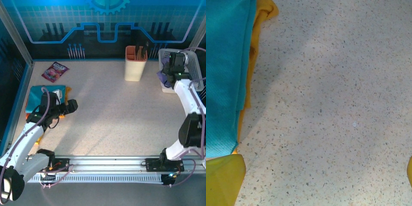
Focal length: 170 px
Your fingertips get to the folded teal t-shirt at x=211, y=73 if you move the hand 10.3 cm to the left, 2.9 cm up and 7.6 cm forward.
